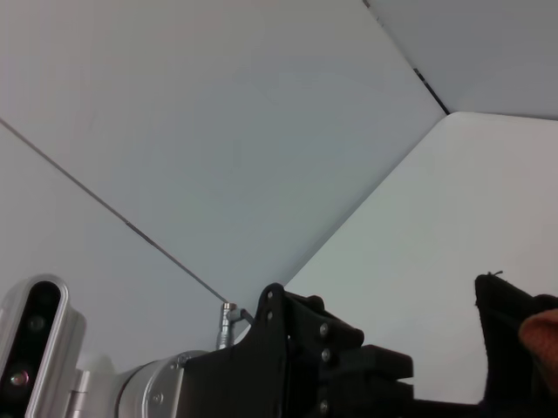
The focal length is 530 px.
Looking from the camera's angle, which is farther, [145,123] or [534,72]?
[145,123]

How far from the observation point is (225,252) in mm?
697

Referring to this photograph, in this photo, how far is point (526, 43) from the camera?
487mm

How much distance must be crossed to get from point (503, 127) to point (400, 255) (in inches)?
7.51

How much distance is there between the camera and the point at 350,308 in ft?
1.93

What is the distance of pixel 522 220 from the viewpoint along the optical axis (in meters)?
0.49

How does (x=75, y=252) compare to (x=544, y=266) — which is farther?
(x=75, y=252)

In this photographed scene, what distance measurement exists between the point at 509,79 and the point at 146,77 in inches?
15.66

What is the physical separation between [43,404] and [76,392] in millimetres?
29

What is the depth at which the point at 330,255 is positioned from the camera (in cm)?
68.7

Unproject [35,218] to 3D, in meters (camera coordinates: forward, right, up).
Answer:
(0.607, -0.284, -0.009)

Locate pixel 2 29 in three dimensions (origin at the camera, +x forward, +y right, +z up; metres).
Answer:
(0.550, -0.292, 0.188)

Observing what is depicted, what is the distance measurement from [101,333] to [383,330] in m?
0.36

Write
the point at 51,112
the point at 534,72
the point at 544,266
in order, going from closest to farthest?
the point at 544,266
the point at 534,72
the point at 51,112

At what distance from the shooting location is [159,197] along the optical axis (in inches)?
25.57

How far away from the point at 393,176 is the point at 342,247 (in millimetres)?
121

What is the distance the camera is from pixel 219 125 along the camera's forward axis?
649 mm

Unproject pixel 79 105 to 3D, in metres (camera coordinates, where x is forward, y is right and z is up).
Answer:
(0.593, -0.228, 0.117)

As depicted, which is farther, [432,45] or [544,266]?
[432,45]

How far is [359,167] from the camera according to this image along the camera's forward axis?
2.386 ft

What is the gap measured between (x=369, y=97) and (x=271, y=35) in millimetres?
156

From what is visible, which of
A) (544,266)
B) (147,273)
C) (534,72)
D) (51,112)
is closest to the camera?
(544,266)

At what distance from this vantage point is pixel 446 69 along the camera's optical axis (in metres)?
0.64
